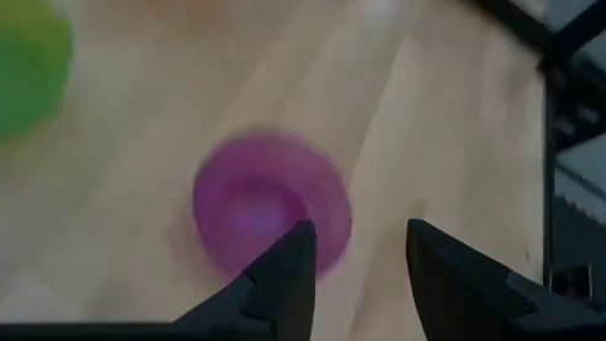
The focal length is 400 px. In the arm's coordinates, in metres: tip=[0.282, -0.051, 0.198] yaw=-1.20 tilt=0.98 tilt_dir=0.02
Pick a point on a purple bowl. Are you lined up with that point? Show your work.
Purple bowl: at (268, 185)
Where the gripper would land, going straight down: (201, 337)
Gap right in the image ≈ 0.033 m
Gap up in the image ≈ 0.118 m
Image right, in the arm's axes = (cos(yaw), sin(yaw)) = (cos(-1.20), sin(-1.20)) = (0.362, -0.932)
Image up, in the arm's axes = (-sin(yaw), cos(yaw)) = (0.932, 0.362)
Move = gap right × image right + gap up × image up = 0.033 × (0.362, -0.932) + 0.118 × (0.932, 0.362) = (0.122, 0.012) m
Goal = tip + move = (0.282, -0.051) + (0.122, 0.012) = (0.404, -0.039) m
Length of the move = √(0.122² + 0.012²) = 0.123 m
Lined up (within 0.02 m)? 0.123 ≥ 0.02, so no
